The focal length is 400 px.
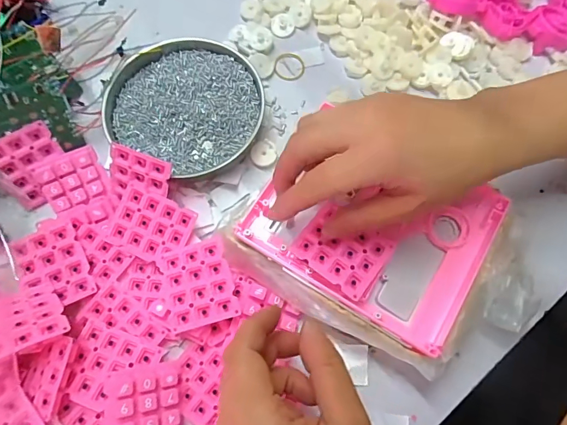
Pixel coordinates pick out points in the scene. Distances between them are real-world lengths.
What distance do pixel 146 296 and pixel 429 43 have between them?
33.9 centimetres

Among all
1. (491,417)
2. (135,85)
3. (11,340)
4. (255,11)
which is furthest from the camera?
(491,417)

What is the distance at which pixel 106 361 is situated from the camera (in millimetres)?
274

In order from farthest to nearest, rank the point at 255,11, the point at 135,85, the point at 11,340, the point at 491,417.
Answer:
1. the point at 491,417
2. the point at 255,11
3. the point at 135,85
4. the point at 11,340

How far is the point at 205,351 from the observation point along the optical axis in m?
0.295

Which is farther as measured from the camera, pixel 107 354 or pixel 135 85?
pixel 135 85

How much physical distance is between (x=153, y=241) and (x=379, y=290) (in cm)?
17.6

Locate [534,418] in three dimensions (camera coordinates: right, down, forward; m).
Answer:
(0.293, 0.241, 0.462)

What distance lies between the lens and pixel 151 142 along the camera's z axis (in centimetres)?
34.7

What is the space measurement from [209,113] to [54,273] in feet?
0.587

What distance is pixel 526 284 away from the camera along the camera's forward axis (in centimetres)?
28.4

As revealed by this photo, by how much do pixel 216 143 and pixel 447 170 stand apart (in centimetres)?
20.1

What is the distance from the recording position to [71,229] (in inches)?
11.84

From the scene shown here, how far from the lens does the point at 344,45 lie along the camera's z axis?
1.254ft

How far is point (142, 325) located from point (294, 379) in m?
0.124

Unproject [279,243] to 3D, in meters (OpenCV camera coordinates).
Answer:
(-0.003, 0.023, 0.297)

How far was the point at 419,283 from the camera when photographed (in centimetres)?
29.4

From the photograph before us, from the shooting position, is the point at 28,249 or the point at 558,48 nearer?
the point at 28,249

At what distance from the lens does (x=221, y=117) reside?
1.148 ft

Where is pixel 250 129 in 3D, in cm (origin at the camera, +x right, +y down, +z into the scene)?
(-2.9, -7.3, 34.6)

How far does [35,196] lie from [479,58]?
41.9 cm

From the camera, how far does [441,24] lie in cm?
38.1
